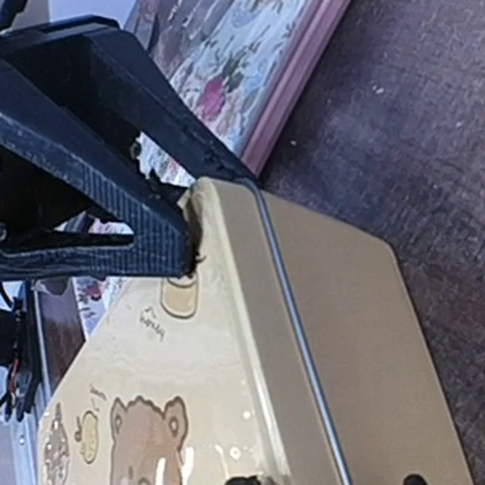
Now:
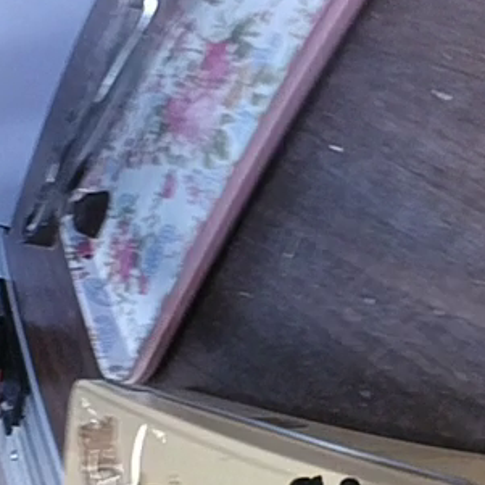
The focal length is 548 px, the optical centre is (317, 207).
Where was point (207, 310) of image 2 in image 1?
hidden
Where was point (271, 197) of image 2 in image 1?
hidden
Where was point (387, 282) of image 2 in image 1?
hidden
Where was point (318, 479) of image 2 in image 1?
on the gripper
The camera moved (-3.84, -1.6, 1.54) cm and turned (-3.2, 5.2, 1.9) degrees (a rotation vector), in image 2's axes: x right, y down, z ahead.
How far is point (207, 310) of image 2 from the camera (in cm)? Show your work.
Match in image 1: hidden, so can't triangulate
Depth ≈ 24.2 cm
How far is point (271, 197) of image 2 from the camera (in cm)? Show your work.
Match in image 1: hidden, so can't triangulate
Depth ≈ 22.7 cm
